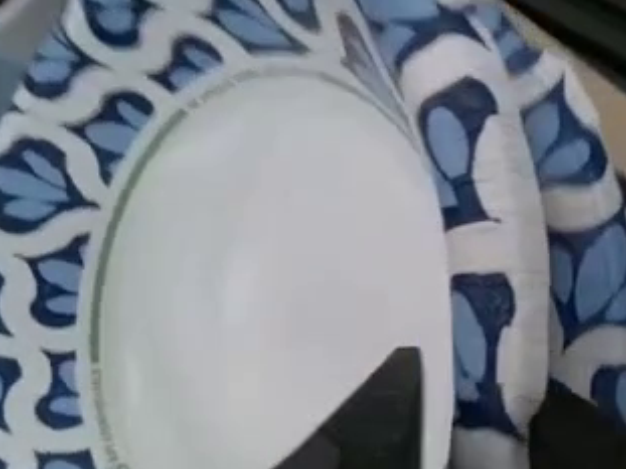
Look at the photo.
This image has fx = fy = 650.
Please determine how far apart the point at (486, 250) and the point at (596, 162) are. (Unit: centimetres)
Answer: about 2.5 centimeters
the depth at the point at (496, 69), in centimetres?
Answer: about 9.7 centimeters
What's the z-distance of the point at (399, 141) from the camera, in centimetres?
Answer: about 14.4 centimeters
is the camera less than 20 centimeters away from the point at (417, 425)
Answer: yes
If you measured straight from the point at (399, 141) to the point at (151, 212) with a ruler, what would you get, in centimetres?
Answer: about 8.5 centimeters
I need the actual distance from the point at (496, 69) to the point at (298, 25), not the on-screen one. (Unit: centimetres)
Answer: about 6.9 centimeters
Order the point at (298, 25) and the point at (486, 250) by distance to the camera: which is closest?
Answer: the point at (486, 250)
